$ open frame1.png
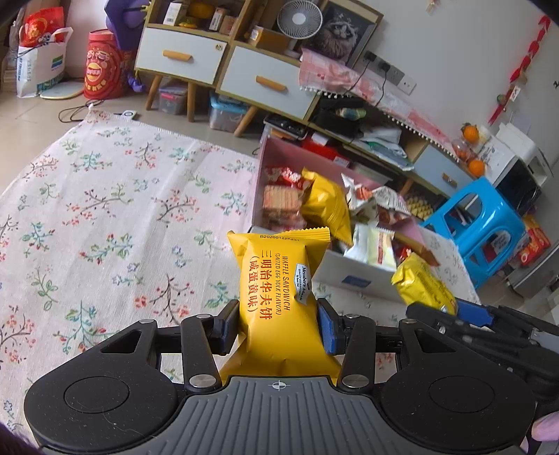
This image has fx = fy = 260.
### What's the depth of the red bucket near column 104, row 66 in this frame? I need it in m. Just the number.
0.789

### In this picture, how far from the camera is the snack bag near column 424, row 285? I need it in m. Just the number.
0.178

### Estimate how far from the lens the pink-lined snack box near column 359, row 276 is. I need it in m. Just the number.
0.260

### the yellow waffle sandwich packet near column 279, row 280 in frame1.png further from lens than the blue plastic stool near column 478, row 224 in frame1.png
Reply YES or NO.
NO.

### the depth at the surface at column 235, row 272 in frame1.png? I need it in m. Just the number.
0.245

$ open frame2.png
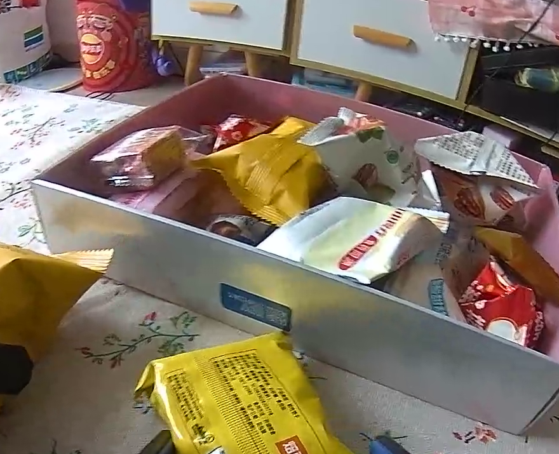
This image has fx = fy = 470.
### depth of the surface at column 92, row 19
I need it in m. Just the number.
1.238

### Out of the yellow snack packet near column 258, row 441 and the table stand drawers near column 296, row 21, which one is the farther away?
table stand drawers

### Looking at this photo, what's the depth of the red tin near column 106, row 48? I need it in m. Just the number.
1.287

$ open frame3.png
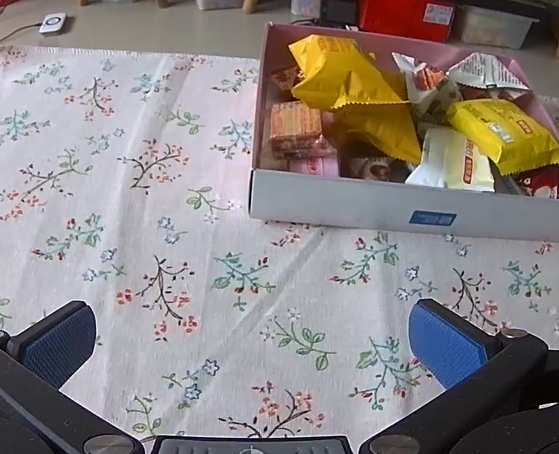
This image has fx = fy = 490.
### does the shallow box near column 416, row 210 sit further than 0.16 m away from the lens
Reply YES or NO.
YES.

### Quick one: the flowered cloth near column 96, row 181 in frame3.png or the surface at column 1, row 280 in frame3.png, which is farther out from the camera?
flowered cloth near column 96, row 181 in frame3.png

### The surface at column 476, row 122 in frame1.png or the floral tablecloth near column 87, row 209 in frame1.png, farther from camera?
surface at column 476, row 122 in frame1.png

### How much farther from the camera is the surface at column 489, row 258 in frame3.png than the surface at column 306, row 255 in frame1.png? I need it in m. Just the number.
0.185

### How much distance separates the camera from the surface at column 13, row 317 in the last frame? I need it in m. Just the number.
0.275

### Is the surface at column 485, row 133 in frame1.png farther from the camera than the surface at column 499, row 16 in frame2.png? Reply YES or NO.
YES.

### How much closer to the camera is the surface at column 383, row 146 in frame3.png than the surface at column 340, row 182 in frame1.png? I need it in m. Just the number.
0.053

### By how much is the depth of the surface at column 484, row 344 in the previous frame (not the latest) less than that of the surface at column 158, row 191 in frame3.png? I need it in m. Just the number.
0.197

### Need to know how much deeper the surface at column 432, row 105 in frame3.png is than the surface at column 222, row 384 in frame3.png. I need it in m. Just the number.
0.108

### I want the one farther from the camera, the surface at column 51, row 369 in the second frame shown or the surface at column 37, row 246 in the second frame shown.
surface at column 37, row 246 in the second frame shown

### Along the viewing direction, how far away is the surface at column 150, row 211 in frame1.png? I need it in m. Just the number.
0.248

